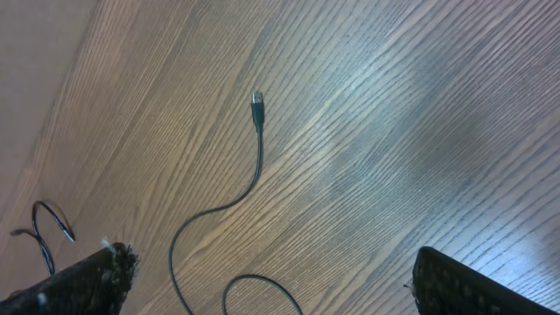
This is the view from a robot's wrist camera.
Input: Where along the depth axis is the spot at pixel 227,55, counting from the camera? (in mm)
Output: 370 millimetres
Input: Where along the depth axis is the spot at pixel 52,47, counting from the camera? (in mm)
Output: 446 millimetres
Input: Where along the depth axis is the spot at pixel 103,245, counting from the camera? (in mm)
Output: 513 millimetres
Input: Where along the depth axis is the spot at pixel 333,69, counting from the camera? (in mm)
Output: 324 millimetres
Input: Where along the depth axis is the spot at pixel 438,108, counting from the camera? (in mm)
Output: 291 millimetres
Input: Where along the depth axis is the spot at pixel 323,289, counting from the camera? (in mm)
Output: 365 millimetres
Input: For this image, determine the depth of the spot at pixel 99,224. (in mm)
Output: 509 millimetres
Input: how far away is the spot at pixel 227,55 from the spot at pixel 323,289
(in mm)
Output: 327 millimetres
